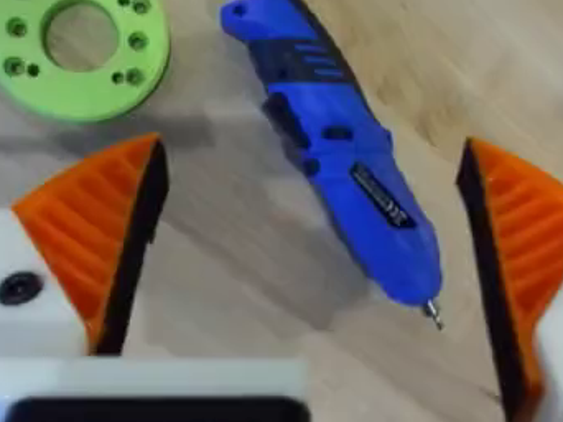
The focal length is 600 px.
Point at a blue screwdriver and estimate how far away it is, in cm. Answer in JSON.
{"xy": [336, 164], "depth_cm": 32.1}
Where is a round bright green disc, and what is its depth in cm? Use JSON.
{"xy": [74, 32], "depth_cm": 31.9}
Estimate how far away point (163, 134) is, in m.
0.335
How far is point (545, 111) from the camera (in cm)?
41.2
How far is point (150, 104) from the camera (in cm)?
33.3
